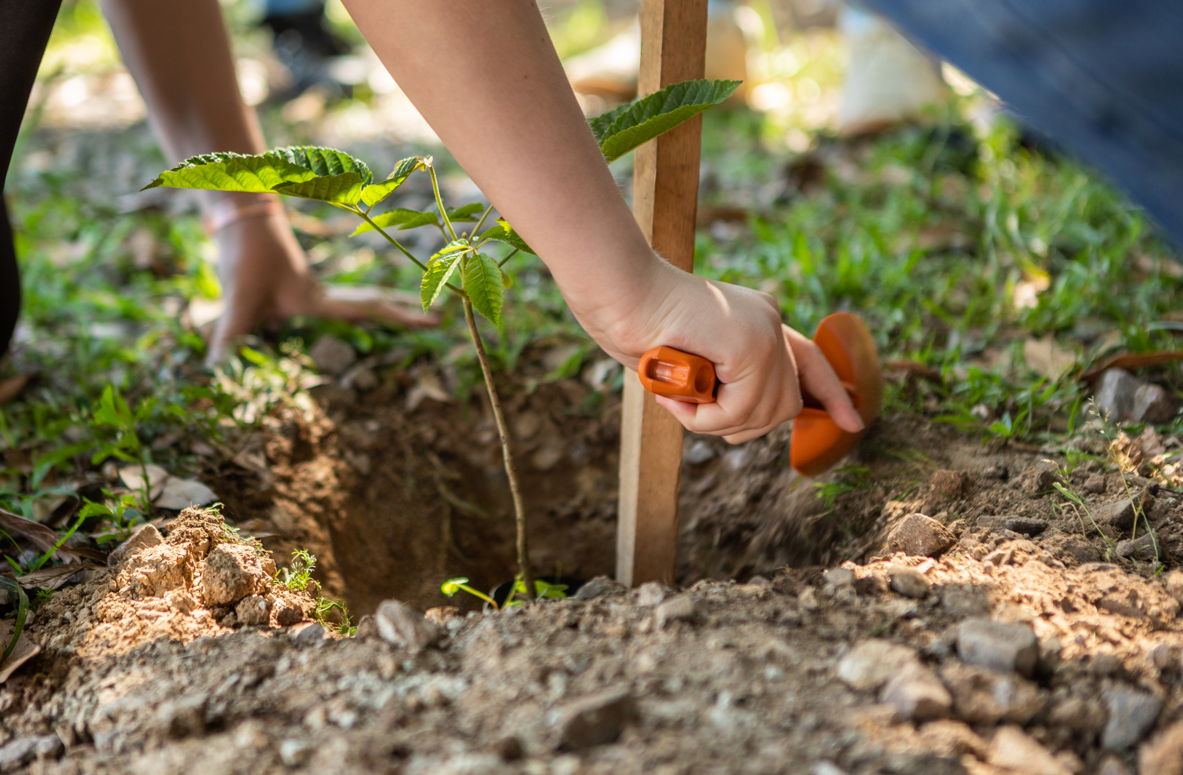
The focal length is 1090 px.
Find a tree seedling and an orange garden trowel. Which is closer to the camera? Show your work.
Tree seedling: pixel (460, 246), depth ≈ 46.3 cm
Orange garden trowel: pixel (812, 419), depth ≈ 56.2 cm
Depths: 46.3 < 56.2
Closer to the camera: tree seedling
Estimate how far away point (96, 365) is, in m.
0.72
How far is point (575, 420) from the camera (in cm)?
69.2
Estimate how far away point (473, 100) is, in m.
0.41
